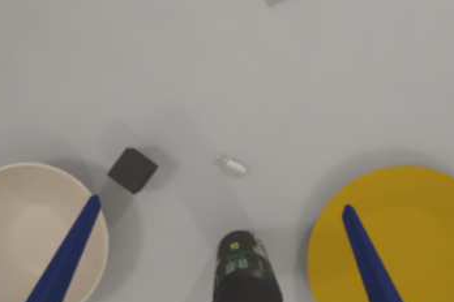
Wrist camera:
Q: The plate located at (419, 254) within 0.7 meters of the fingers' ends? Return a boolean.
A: True
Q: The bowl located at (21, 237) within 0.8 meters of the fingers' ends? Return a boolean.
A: True
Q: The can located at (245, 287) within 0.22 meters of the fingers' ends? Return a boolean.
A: True
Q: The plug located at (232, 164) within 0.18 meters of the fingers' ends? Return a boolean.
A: False
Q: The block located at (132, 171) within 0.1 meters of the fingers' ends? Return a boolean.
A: False
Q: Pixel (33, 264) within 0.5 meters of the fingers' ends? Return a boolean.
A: True
